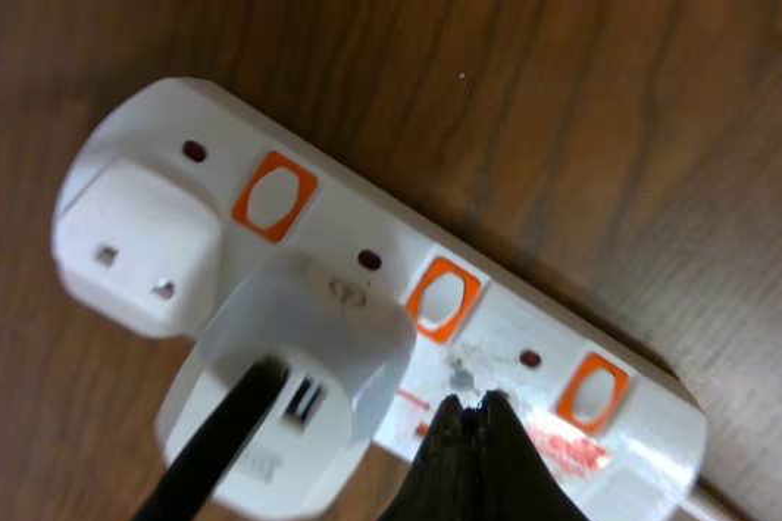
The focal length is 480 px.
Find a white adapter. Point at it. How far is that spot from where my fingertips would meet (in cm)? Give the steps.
Where the fingertips would meet: at (458, 437), depth ≈ 9.5 cm
White adapter: at (135, 236), depth ≈ 12.8 cm
Ahead = object depth - fingertip depth = 12.8 - 9.5 = 3.3 cm
Right of the fingertips ≈ -8.7 cm
Down from the fingertips ≈ -4.2 cm
Straight-line distance = sqrt(ahead^2 + right^2 + down^2) = sqrt(3.3^2 + (-8.7)^2 + (-4.2)^2) = 10.2 cm
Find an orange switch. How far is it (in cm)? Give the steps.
Location: (593, 395)
Edge pixels: (574, 425), (611, 364)
Size in pixels = sqrt((611 - 574)^2 + (425 - 364)^2) = 71 px
Physical size ≈ 2.2 cm
Depth = focal length * physical size / size in pixels = 480 * 2.2 / 71 = 14.9 cm
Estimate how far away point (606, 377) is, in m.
0.143
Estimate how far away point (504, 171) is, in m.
0.148
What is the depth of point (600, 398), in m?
0.142
